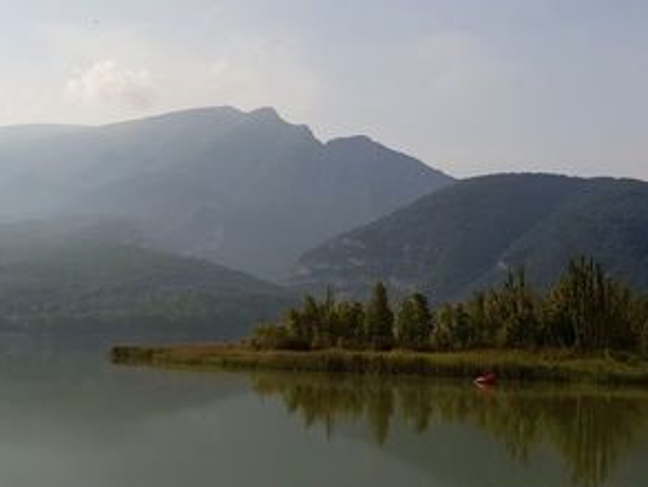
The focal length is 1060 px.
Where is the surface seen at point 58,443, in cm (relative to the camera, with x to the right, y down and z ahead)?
(-1052, 793, 4141)

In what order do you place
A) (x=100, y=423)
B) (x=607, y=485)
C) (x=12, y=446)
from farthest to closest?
(x=100, y=423) > (x=12, y=446) > (x=607, y=485)

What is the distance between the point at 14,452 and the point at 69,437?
5.81 m

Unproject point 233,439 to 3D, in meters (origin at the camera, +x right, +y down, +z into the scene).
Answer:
(-3.71, 7.99, 43.02)

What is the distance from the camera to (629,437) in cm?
4556

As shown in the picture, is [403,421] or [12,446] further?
[403,421]

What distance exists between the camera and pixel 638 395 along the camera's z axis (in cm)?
6616

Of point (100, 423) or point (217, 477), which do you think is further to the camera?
point (100, 423)

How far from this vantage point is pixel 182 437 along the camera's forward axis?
146 ft

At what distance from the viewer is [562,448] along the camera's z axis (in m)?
41.7

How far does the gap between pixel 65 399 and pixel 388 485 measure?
35158 mm

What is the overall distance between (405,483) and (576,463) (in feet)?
26.1

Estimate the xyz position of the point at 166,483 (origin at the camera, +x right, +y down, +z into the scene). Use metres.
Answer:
(-4.80, 7.34, 32.08)

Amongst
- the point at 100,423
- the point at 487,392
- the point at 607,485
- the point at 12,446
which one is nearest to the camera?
the point at 607,485

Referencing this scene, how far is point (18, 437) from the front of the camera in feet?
141

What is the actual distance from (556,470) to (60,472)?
16.6 metres

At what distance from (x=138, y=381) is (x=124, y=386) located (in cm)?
433

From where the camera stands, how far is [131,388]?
7025 centimetres

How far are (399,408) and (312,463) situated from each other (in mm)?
20659

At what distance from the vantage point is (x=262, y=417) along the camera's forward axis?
172 ft

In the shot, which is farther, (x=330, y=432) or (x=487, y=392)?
(x=487, y=392)

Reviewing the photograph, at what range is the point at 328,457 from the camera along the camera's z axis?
38.8 m

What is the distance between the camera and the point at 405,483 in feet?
109
